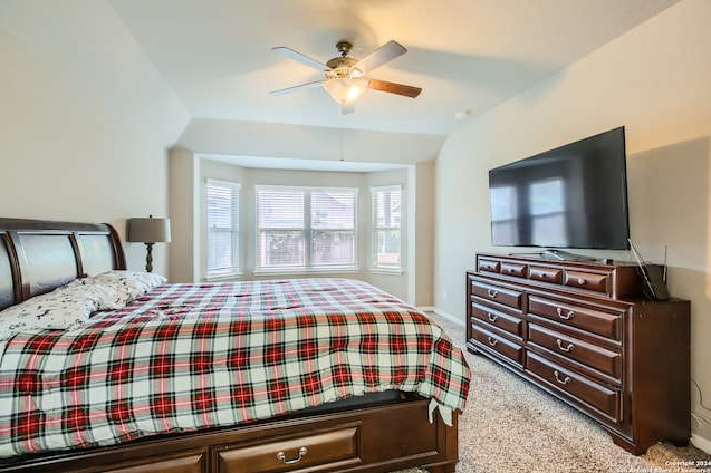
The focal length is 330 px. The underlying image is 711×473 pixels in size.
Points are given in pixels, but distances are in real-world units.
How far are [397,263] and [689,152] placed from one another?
406 centimetres

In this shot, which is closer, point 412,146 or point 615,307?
point 615,307

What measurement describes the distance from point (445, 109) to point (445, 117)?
0.90 ft

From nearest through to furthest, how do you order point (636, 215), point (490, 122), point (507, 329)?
point (636, 215) → point (507, 329) → point (490, 122)

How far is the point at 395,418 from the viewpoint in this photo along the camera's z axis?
1.71m

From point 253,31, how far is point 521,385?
137 inches

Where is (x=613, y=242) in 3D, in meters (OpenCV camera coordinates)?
(1.72, 0.04, 2.21)

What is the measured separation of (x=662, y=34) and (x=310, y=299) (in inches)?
114

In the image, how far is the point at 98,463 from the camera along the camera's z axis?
1.39 metres

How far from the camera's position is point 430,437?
175 cm

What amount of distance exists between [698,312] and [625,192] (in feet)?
2.70

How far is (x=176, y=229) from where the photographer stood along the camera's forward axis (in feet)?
15.0

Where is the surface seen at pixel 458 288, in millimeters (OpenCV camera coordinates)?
(1424, 721, 4585)

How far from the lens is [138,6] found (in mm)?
2072

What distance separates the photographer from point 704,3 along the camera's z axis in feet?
6.36

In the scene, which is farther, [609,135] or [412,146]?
[412,146]

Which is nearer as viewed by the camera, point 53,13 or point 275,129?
point 53,13

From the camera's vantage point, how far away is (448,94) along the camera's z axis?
3.41 meters

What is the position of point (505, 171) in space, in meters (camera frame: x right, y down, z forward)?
(1.46, -0.64, 3.22)

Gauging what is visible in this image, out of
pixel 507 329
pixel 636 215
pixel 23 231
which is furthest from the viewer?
pixel 507 329

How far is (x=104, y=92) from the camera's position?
279 centimetres

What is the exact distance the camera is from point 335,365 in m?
1.63

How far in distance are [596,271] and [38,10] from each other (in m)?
3.72
